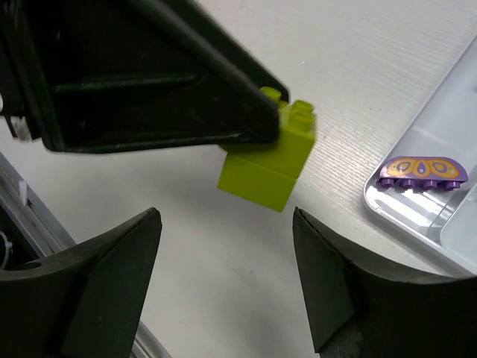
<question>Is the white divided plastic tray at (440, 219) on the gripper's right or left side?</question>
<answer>right</answer>
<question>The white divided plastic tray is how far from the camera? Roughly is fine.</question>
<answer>approximately 25 centimeters</answer>
